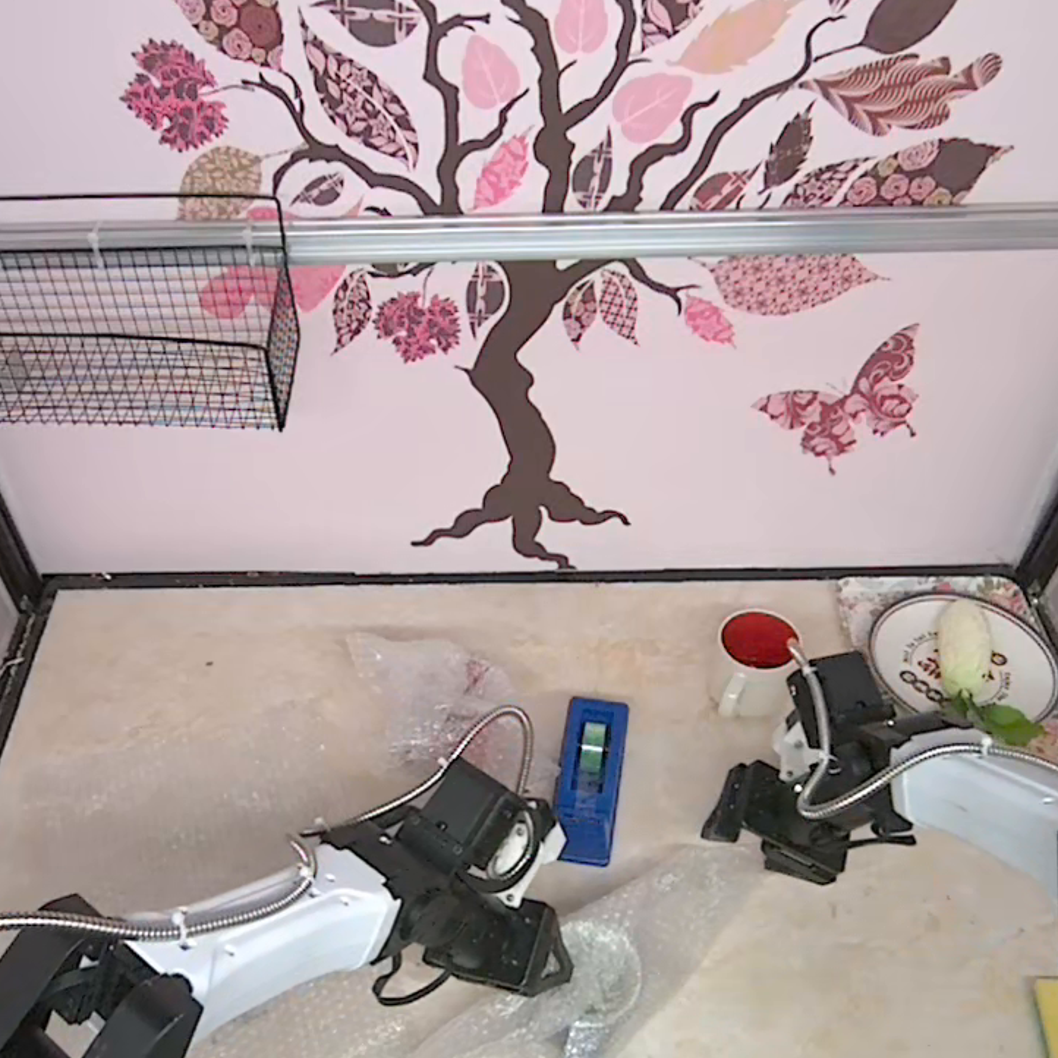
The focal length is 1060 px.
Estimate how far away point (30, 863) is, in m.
0.996
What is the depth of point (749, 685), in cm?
104.2
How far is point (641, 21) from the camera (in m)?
0.830
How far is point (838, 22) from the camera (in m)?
0.830
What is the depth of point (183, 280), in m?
0.941
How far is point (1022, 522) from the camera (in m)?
1.262
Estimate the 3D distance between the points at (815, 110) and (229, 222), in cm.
51.0
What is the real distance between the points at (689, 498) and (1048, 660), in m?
0.419
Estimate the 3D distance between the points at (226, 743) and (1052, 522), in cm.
94.2
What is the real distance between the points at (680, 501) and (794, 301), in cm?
26.0
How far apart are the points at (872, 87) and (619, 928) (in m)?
0.717
